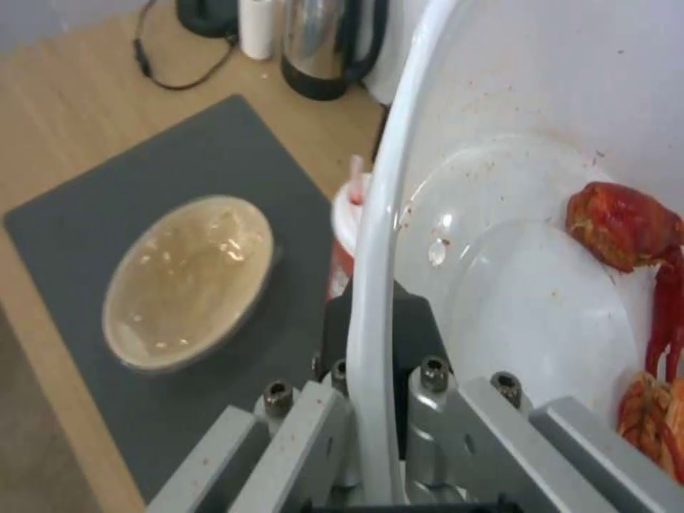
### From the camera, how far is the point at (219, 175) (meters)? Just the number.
0.580

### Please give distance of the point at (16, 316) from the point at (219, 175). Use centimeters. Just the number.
29.7

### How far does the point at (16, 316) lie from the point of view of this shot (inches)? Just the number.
16.8

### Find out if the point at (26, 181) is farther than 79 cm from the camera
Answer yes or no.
no

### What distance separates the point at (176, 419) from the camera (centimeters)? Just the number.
41.5

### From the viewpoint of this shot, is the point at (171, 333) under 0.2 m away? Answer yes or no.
no

